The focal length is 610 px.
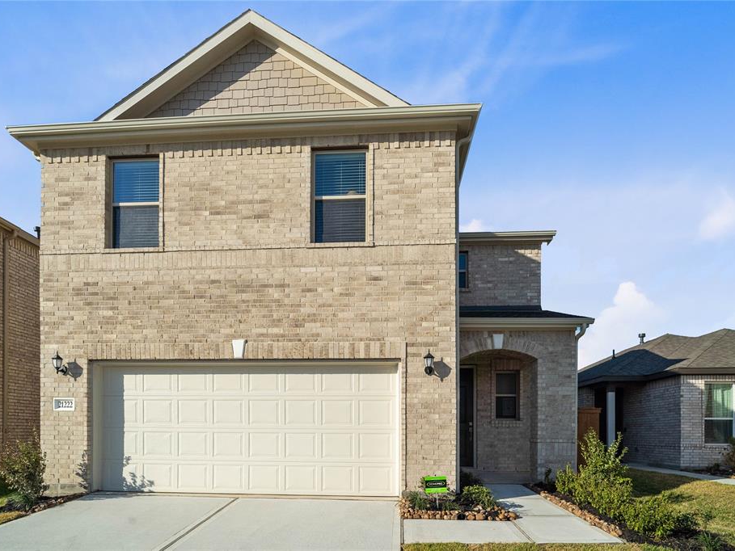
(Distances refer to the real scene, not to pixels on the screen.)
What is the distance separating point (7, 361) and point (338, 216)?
8825 millimetres

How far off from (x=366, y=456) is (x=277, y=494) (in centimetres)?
165

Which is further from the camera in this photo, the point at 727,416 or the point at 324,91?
the point at 727,416

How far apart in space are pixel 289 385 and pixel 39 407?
27.9 ft

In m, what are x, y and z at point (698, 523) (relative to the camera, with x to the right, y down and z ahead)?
(4.79, 3.59, 8.95)

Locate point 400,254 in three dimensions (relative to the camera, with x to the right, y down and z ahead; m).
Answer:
(0.56, -0.35, 10.28)

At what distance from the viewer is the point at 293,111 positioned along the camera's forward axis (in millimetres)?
10938

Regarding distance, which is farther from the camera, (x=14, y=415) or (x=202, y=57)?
(x=14, y=415)

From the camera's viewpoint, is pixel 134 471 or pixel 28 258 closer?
pixel 134 471

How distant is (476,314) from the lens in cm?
1378

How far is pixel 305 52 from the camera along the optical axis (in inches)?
427

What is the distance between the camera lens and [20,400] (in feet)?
46.6

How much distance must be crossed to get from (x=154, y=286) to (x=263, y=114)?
353cm

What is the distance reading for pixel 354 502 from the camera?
9.87 m

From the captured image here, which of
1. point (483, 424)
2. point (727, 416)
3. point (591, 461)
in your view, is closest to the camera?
point (591, 461)

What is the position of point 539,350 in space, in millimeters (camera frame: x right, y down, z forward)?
(3578, 1555, 12746)

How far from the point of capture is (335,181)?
1074 centimetres

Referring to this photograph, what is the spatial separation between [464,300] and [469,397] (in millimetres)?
2483

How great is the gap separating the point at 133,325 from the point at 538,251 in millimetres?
9708

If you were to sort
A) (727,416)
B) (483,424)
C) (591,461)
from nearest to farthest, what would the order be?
(591,461) < (483,424) < (727,416)

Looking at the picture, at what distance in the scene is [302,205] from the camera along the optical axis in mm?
10529

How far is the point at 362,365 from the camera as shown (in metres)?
10.4

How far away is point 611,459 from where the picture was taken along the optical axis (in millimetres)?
9666
